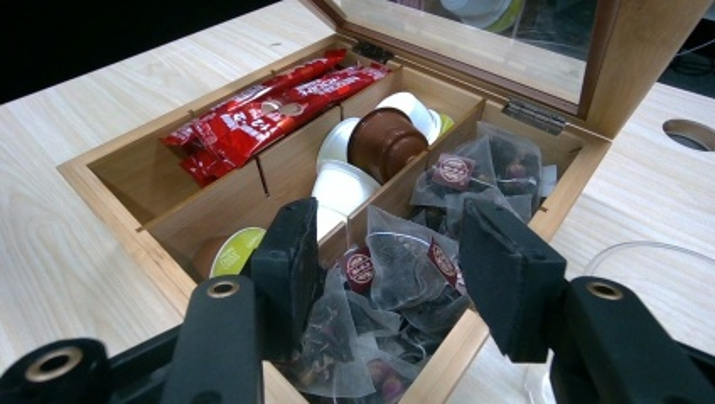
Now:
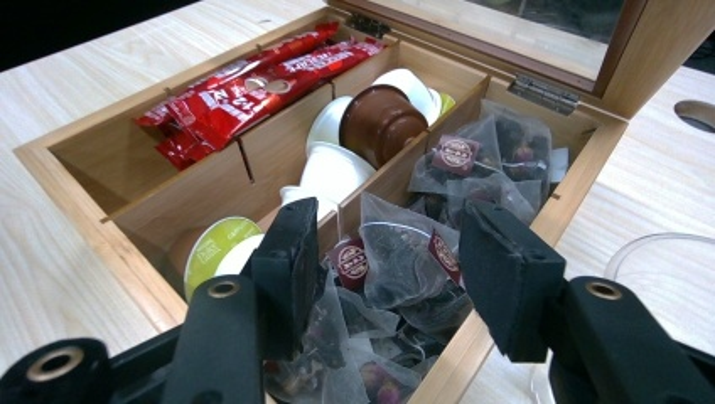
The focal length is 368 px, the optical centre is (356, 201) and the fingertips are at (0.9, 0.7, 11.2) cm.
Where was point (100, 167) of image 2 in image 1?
[129, 182]
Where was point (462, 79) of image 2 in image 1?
[460, 102]
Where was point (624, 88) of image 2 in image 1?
[604, 111]
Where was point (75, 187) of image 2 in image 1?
[112, 200]
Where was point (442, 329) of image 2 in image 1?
[441, 329]
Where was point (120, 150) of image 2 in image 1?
[147, 167]
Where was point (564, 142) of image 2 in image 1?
[553, 159]
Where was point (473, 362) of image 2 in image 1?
[466, 355]
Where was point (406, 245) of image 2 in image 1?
[408, 253]
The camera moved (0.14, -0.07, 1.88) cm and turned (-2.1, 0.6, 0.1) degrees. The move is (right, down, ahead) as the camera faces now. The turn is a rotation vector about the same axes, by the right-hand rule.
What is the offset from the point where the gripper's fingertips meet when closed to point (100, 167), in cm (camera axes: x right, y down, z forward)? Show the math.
Same point in image 1: (129, 182)
Lens distortion: small
With the camera's turn undone = (129, 182) rotated by (2.1, -0.6, -0.1) degrees = (123, 169)
Shift in x = 123 - 100 = 23 px
Pixels from centre = 123 - 356 = -233 px
Depth = (focal length * move right - pixels from centre * move ahead) / shift = (368 * 0.14 - (-233) * 1.88) / 23 = (51.52 - (-438.04)) / 23 = 489.56 / 23 = 21.3 cm
Right of the camera ~ -15.0 cm
Down from the camera ~ -2.0 cm
Offset = (right, down, depth) - fingertips = (-15.0, -2.0, 21.3) - (0.9, 0.7, 11.2) = (-15.9, -2.7, 10.1) cm
Would the fingertips close on that exact spot? no
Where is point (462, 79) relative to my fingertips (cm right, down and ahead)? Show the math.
Same point in image 1: (460, 102)
Lens distortion: small
With the camera's turn undone = (460, 102) rotated by (2.1, -0.6, -0.1) degrees = (457, 88)
Shift in y = 88 - 79 = 9 px, too small to triangulate
Depth ~ 23.9 cm
Right of the camera = (x - centre x) * depth / focal length = (462 - 356) * 23.9 / 368 = 6.9 cm
Down from the camera = (y - centre y) * depth / focal length = (79 - 201) * 23.9 / 368 = -7.9 cm
Offset = (right, down, depth) - fingertips = (6.9, -7.9, 23.9) - (0.9, 0.7, 11.2) = (6.0, -8.6, 12.7) cm
Would the fingertips close on that exact spot? no
